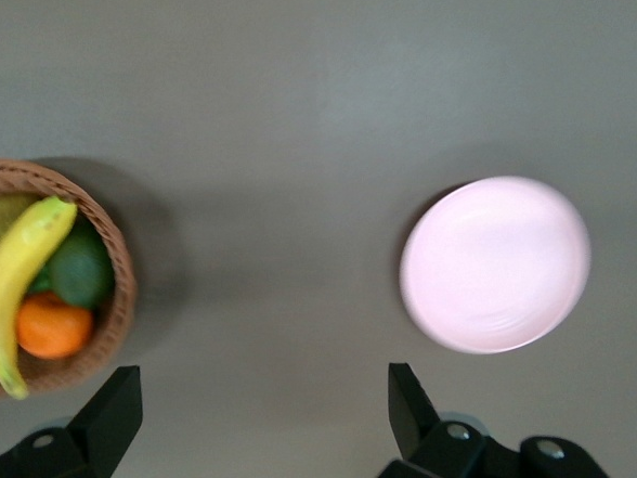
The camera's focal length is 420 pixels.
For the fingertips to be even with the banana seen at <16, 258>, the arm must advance 23 centimeters.
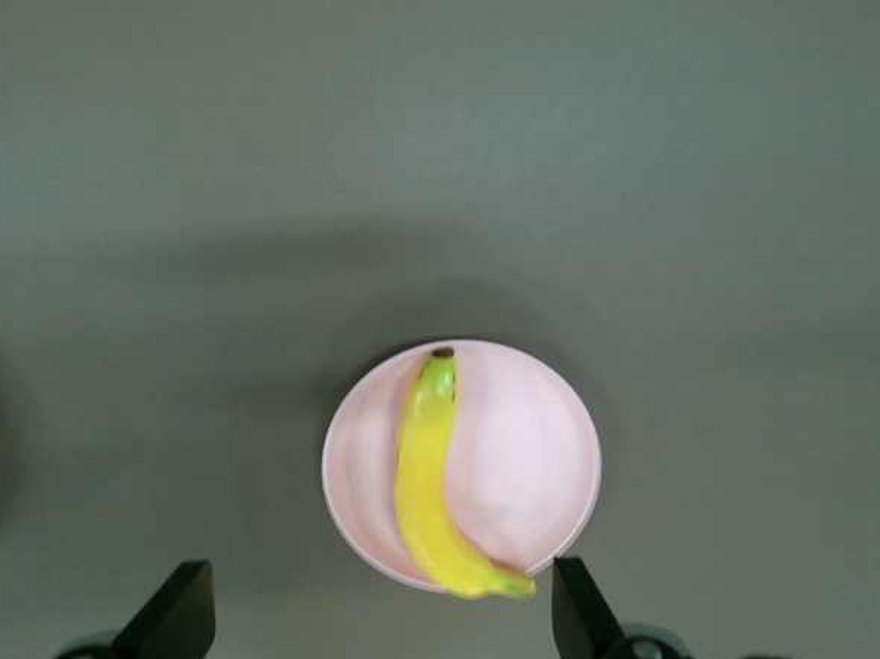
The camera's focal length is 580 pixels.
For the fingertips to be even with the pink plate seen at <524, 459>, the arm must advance 26 centimeters.
